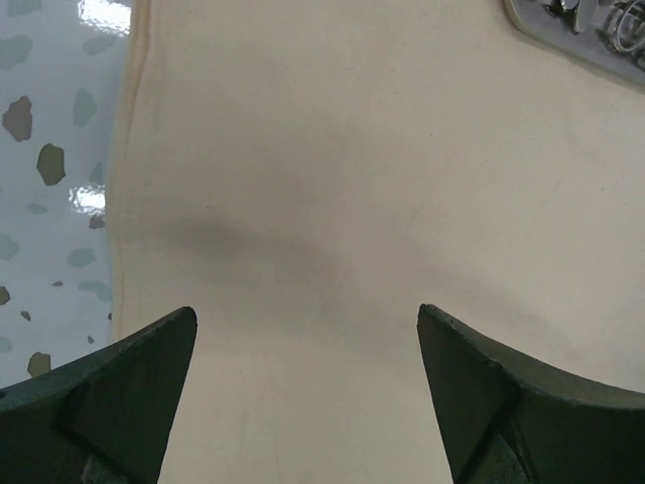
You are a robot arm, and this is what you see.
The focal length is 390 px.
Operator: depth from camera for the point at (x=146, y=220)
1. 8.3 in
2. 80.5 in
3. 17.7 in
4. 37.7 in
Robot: 1
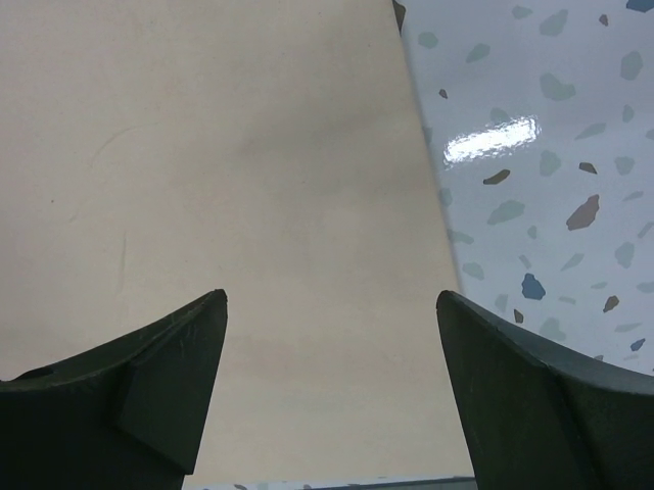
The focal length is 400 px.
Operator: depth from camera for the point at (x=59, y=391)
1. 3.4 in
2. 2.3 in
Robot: 2
